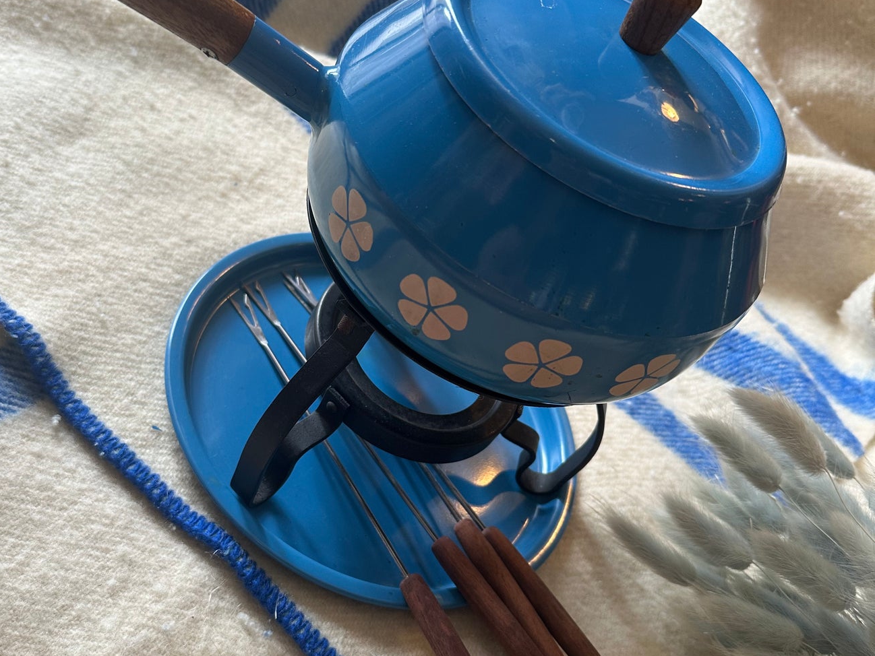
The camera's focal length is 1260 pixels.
Check the photo: how much farther is pixel 129,434 than the blue fondue pot at 541,182? -> Depth-wise, pixel 129,434 exceeds the blue fondue pot at 541,182 by 16.4 cm.
what's the real distance the fondue fork at 425,609 to pixel 840,186 -> In the real scene, the fondue fork at 425,609 and pixel 840,186 are separated by 46.5 cm, point to point.
Work out whether the fondue pot lid at 604,88 or the fondue fork at 425,609 is the more distant one. -> Between the fondue pot lid at 604,88 and the fondue fork at 425,609, the one lying at greater depth is the fondue fork.
Can you tell how far pixel 217,123 is from the camera? -> Measured from the camera, pixel 217,123 is 78.1 cm away.
What's the camera's distance to pixel 840,186? -> From the look of it, pixel 840,186 is 86.5 cm from the camera.
Less than 60 cm between the lens and pixel 185,161? -> No.
